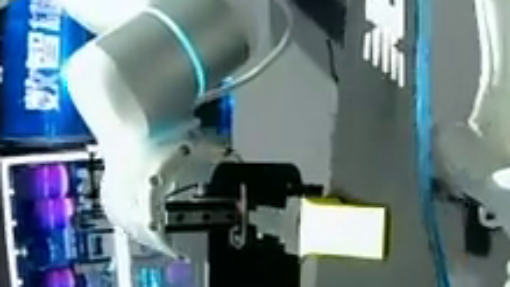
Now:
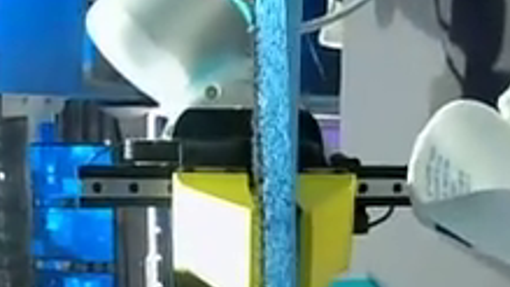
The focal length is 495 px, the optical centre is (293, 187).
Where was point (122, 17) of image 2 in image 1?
[113, 61]
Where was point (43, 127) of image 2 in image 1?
out of view
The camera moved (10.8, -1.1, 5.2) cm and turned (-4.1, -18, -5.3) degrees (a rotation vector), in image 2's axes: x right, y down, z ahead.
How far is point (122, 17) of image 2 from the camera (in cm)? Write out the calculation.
Match in image 1: (113, 61)
Lens distortion: too large to triangulate
Estimated depth ≈ 32.2 cm
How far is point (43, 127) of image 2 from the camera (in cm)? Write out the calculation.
Match in image 1: out of view, so can't triangulate
Estimated depth ≈ 600.5 cm
